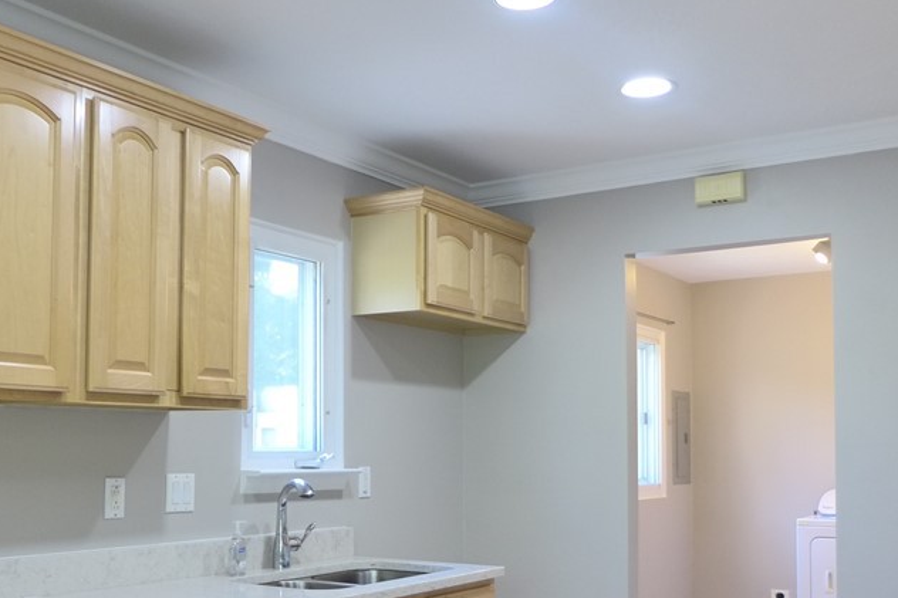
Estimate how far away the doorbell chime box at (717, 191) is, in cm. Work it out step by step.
Endpoints: (694, 192), (746, 186)
Physical size ≈ 20.1 cm
Size in the image = √((746 − 694)² + (192 − 186)²) = 52 px
Focal length ≈ 1010 px
Distance = focal length × physical size / size in the image = 1010 × 20.1 / 52 = 390.4 cm
